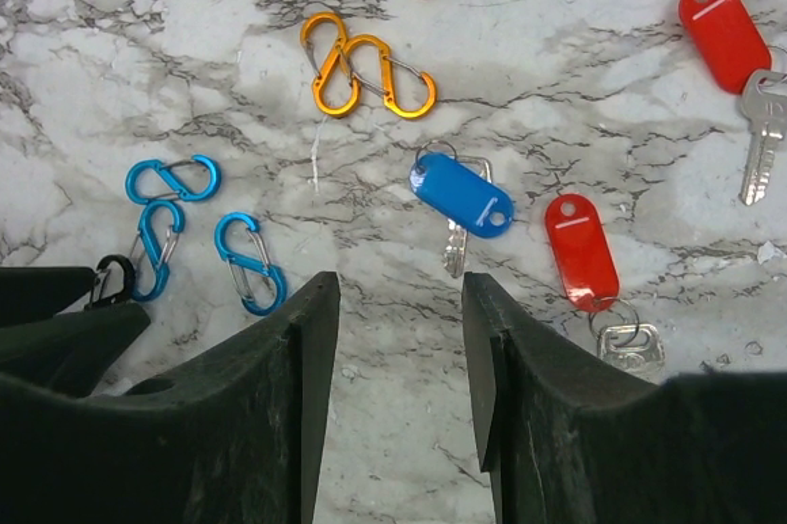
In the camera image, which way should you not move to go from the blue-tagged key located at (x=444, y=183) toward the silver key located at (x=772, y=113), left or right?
left
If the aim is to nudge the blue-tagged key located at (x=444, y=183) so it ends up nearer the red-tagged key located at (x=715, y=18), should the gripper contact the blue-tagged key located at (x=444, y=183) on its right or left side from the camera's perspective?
left
